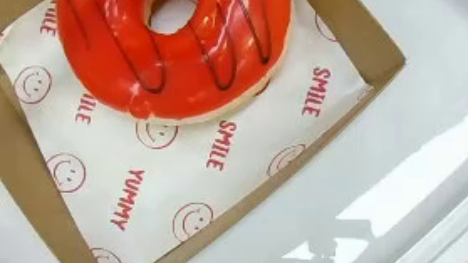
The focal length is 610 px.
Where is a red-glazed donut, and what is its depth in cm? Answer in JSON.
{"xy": [187, 74], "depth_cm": 21.7}
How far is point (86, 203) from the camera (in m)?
0.25
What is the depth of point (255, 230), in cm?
23.8
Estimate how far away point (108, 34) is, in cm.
22.2
